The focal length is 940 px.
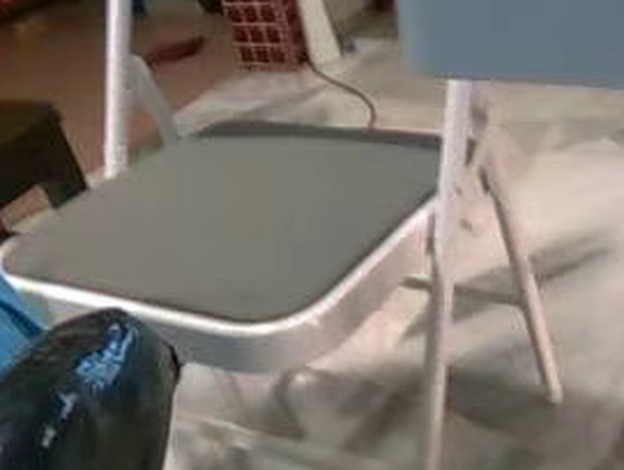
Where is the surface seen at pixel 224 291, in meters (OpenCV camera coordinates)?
(-0.069, 0.047, 0.757)

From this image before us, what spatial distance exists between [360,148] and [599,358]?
1.516 ft

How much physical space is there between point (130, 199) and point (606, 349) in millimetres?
639

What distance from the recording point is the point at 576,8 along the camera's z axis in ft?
0.968

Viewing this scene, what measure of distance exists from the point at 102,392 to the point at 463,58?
0.869ft

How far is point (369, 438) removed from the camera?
115.8 cm

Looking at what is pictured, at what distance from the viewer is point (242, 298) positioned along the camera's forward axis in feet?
2.428

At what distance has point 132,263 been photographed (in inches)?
32.75

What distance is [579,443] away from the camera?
106.4 centimetres

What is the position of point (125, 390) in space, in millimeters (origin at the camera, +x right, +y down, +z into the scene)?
(-17, 15, 88)

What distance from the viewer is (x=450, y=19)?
0.322 m

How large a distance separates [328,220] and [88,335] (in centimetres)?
74.2

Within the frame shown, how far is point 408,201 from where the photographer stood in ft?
2.713

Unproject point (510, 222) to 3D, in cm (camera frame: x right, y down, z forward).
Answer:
(19.8, -1.2, 92.9)

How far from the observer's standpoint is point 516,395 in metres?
1.160

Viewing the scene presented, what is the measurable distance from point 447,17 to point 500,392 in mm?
911

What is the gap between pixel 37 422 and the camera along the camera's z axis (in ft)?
0.238
